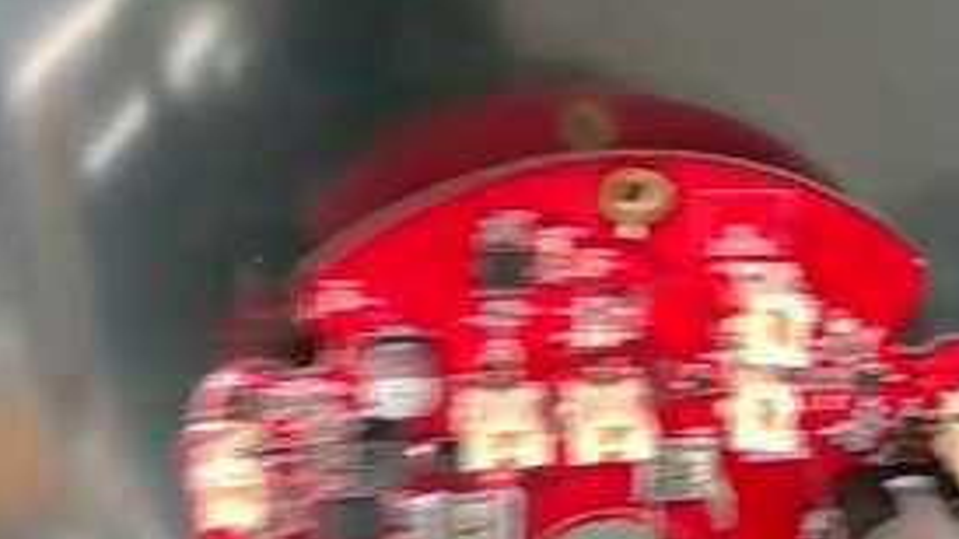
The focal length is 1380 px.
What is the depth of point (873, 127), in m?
0.157
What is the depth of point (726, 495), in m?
0.157
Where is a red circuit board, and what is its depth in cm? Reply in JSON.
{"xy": [708, 369], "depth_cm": 14.7}
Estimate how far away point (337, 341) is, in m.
0.139
